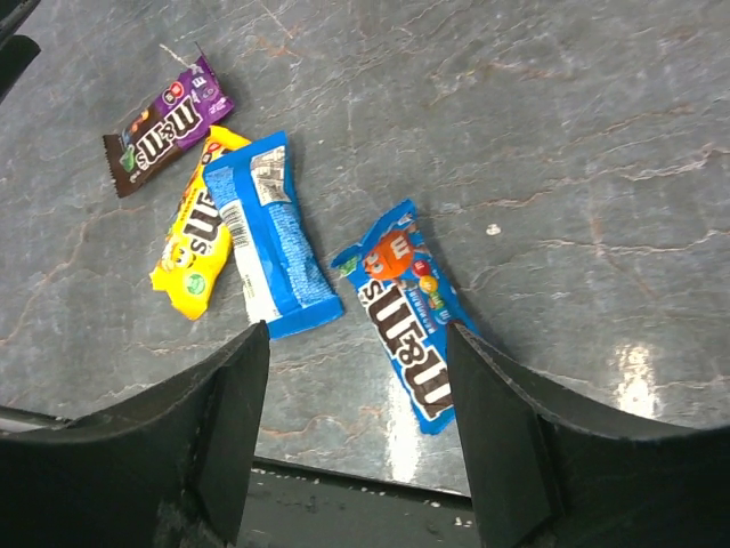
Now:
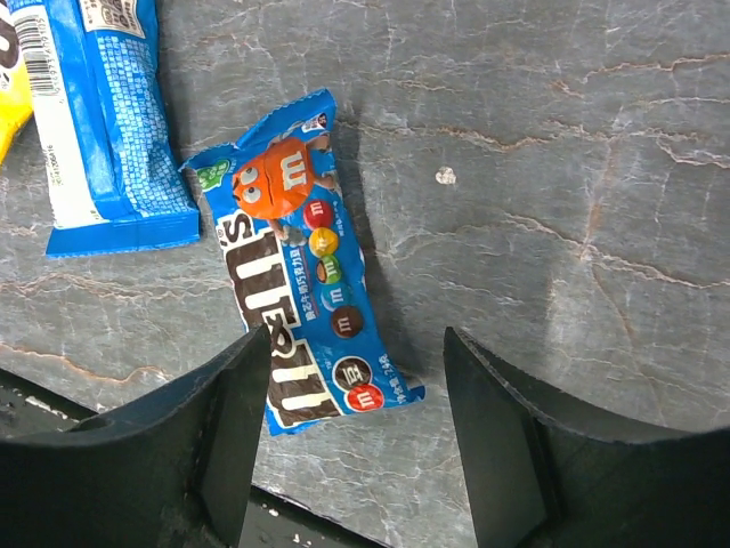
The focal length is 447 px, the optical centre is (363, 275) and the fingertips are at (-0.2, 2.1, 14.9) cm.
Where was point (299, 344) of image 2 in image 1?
[429, 350]
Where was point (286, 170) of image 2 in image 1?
[395, 248]
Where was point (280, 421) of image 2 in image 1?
[426, 415]
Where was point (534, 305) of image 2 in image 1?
[577, 292]
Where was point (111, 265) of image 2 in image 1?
[283, 349]
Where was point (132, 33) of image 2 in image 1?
[285, 201]
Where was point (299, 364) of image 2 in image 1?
[431, 365]
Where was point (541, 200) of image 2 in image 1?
[558, 226]
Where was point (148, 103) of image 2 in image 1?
[300, 236]
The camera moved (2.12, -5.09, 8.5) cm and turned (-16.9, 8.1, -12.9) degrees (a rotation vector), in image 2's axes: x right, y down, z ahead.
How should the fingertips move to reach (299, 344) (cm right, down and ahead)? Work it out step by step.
Match in image 1: (429, 350)
Lens distortion: small
Without the rotation = (429, 350) rotated by (16.9, -8.1, 12.9) degrees = (362, 224)
Shift in y = 224 - 344 = -120 px
Pixels from centre = 224 - 275 = -51 px
Depth = (focal length · move down - pixels from centre · move ahead) / shift = (447 · (-5.09) - (-51) · 8.5) / (-120) = (-2275.23 - (-433.5)) / (-120) = -1841.73 / (-120) = 15.3 cm
Right of the camera = (x - centre x) · depth / focal length = (299 - 363) · 15.3 / 447 = -2.2 cm
Down from the camera = (y - centre y) · depth / focal length = (344 - 275) · 15.3 / 447 = 2.4 cm
Offset = (right, down, depth) - fingertips = (-2.2, 2.4, 15.3) - (-0.2, 2.1, 14.9) = (-2.0, 0.3, 0.4) cm
Would the fingertips close on that exact spot? yes
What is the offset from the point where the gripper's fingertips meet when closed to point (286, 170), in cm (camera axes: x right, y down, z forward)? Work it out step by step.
Match in image 1: (395, 248)
Lens distortion: small
Without the rotation = (395, 248) rotated by (16.9, -8.1, 12.9) degrees = (353, 111)
Shift in x = 353 - 286 = 67 px
Pixels from centre = 353 - 363 = -10 px
Depth = (focal length · move right - pixels from centre · move ahead) / shift = (447 · 2.12 - (-10) · 8.5) / 67 = (947.64 - (-85)) / 67 = 1032.64 / 67 = 15.4 cm
Right of the camera = (x - centre x) · depth / focal length = (286 - 363) · 15.4 / 447 = -2.7 cm
Down from the camera = (y - centre y) · depth / focal length = (170 - 275) · 15.4 / 447 = -3.6 cm
Offset = (right, down, depth) - fingertips = (-2.7, -3.6, 15.4) - (-0.2, 2.1, 14.9) = (-2.5, -5.7, 0.5) cm
Would the fingertips close on that exact spot? no
